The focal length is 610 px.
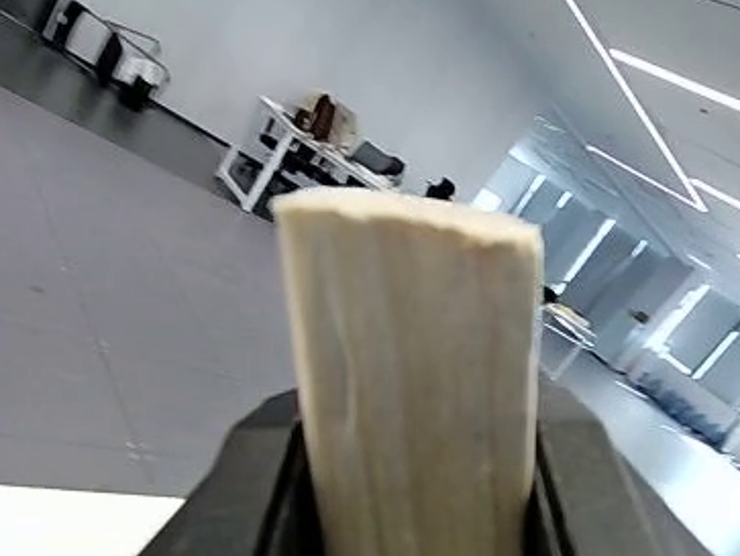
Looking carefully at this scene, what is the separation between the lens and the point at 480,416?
62mm

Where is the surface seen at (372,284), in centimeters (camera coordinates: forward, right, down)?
(6.2, 0.0, 0.1)

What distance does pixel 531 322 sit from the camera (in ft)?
0.20

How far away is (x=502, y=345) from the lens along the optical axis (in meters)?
0.06

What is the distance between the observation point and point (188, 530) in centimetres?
6.1

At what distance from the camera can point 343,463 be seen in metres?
0.07

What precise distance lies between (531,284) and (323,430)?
0.03 meters

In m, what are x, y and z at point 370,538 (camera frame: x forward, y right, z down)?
(0.067, 0.000, 0.029)

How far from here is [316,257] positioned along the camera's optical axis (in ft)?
0.20

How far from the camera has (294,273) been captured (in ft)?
0.21

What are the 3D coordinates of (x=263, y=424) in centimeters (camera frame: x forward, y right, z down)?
(7.6, -1.3, 1.8)

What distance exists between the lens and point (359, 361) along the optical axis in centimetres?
6.3

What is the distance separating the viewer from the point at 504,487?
0.06 meters
